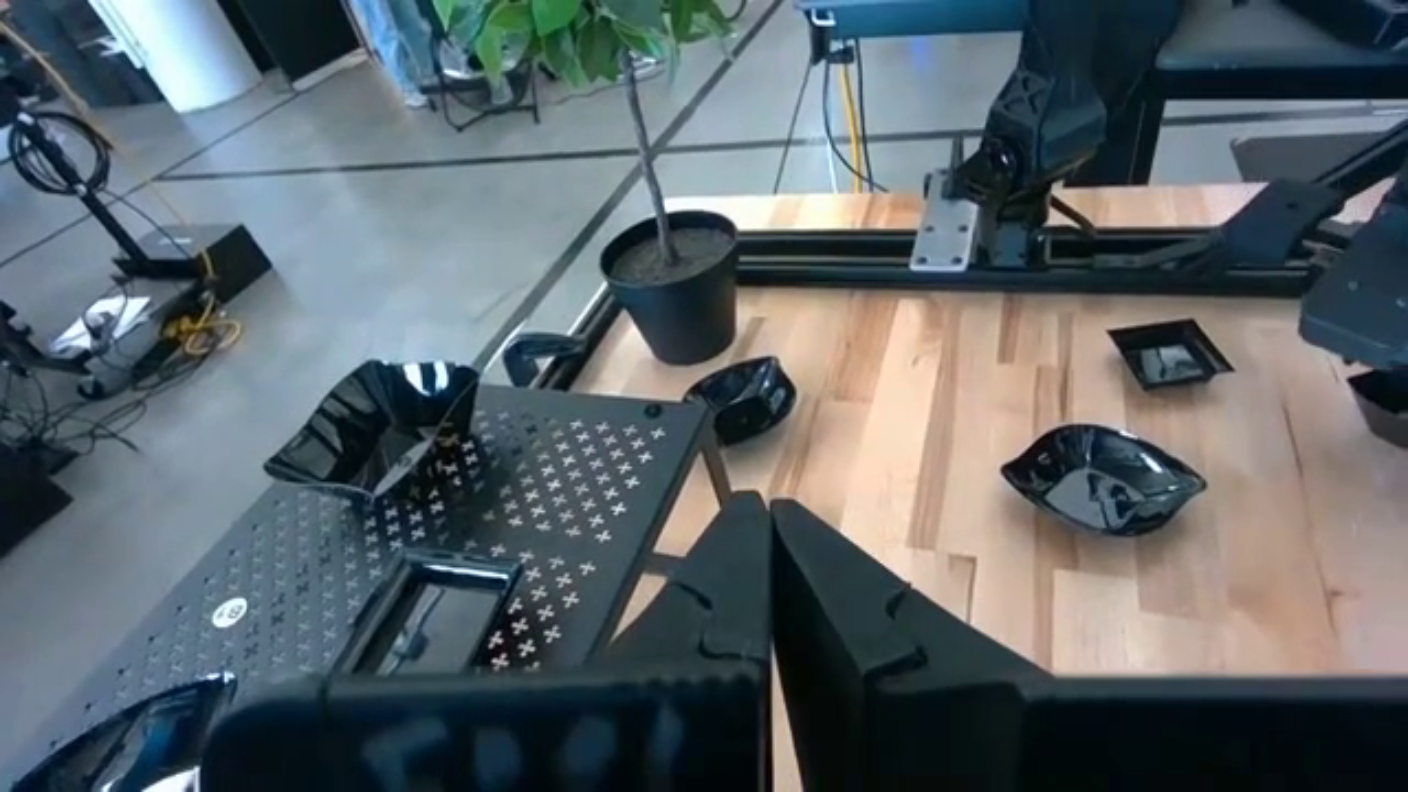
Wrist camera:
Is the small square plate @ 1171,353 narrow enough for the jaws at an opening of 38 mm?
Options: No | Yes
No
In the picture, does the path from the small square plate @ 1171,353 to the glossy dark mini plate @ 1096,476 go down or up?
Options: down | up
down
